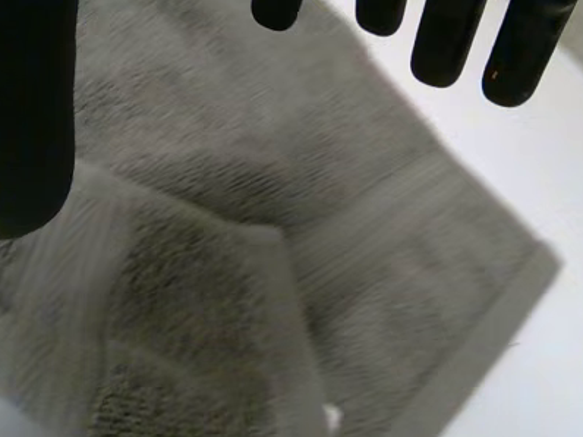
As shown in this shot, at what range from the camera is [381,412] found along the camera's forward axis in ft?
0.96

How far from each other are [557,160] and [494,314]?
18.2 cm

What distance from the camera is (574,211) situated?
17.30 inches

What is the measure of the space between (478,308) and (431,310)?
0.04m

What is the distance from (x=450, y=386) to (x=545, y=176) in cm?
21.0

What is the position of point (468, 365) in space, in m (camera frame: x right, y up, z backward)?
(0.097, -0.081, -0.326)

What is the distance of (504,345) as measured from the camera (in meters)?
0.34

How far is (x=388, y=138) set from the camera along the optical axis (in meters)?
0.39

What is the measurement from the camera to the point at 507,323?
354 mm

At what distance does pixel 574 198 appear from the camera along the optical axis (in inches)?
17.64

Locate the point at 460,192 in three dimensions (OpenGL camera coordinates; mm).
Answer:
(116, 18, -396)

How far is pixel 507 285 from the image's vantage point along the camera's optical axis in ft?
1.22

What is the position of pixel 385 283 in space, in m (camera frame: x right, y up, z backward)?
(0.054, -0.037, -0.334)

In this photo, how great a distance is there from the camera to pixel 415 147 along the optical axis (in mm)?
398

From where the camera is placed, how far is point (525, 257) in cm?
39.0
